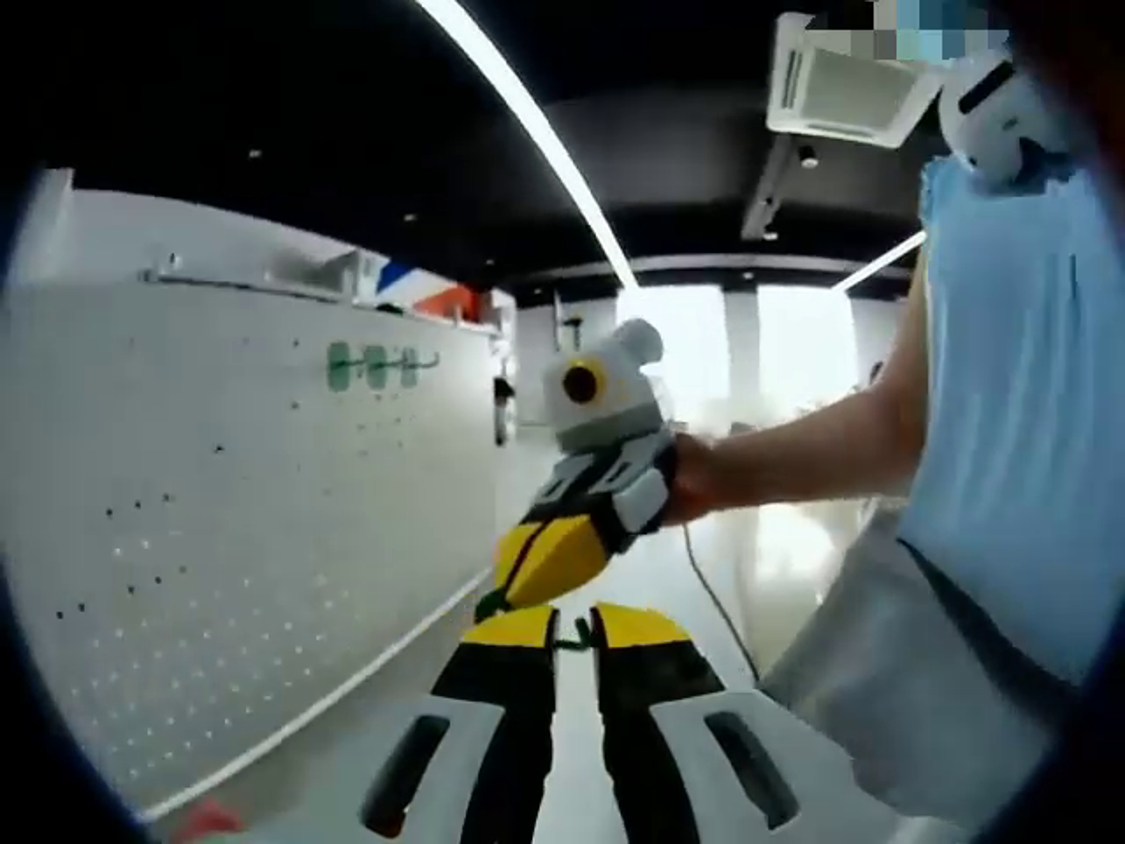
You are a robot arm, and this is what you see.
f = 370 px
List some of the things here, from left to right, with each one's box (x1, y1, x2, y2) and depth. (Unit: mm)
red object: [413, 285, 480, 322]; 4325 mm
ceiling light strip: [513, 253, 911, 281]; 4366 mm

